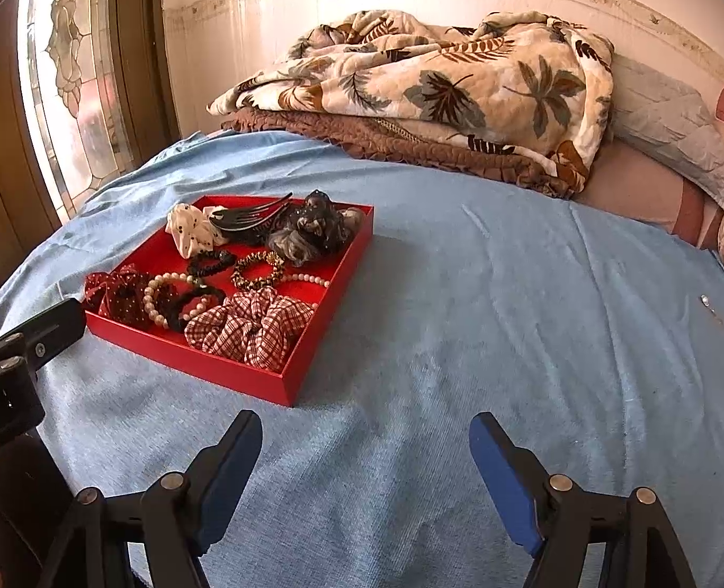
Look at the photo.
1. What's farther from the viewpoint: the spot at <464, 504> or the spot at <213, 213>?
Farther: the spot at <213, 213>
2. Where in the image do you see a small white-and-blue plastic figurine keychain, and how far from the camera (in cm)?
This image doesn't seem to have a small white-and-blue plastic figurine keychain in it.
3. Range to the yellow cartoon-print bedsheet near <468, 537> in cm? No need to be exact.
I'd need a view that shows the yellow cartoon-print bedsheet, and this one doesn't.
